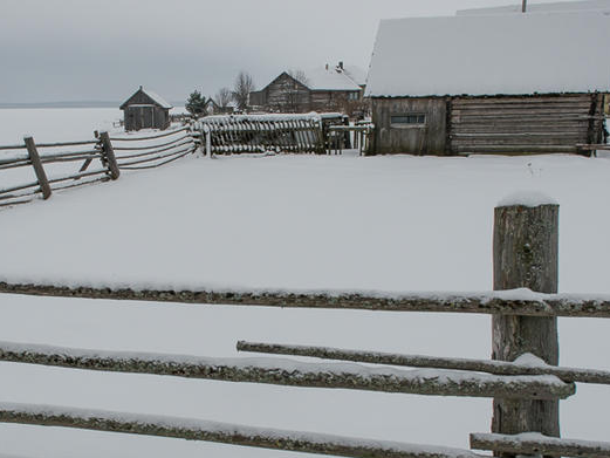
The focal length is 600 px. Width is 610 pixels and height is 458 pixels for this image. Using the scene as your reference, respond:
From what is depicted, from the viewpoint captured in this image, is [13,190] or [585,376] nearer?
[585,376]

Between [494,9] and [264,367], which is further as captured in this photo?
[494,9]

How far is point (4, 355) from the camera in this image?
2.31m

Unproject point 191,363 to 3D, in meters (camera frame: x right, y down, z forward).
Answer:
(-0.44, 0.52, 2.25)

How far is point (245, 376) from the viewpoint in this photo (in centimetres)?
222

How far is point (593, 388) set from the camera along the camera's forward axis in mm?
4237

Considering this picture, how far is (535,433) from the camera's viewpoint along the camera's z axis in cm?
216

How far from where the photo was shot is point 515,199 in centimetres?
217

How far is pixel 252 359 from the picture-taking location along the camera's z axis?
2257 millimetres

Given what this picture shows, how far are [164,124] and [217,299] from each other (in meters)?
48.5

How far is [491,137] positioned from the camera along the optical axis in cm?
1847

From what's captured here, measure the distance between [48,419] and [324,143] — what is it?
60.8 feet

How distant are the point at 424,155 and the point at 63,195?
1098 centimetres

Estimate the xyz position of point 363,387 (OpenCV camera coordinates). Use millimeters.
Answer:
(215, 589, 2208)

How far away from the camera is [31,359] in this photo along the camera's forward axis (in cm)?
230

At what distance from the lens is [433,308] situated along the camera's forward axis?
7.01 feet

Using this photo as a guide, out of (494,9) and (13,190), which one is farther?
(494,9)

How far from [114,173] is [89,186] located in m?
1.12

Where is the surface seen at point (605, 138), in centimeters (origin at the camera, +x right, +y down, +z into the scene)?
(982, -290, 2109)

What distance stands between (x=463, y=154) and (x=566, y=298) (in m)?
16.9

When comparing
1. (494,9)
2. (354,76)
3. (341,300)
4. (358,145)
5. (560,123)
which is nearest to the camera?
(341,300)

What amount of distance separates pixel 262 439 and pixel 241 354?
2.52 metres

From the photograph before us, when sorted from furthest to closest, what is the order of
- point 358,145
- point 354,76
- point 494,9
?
point 354,76 > point 494,9 > point 358,145
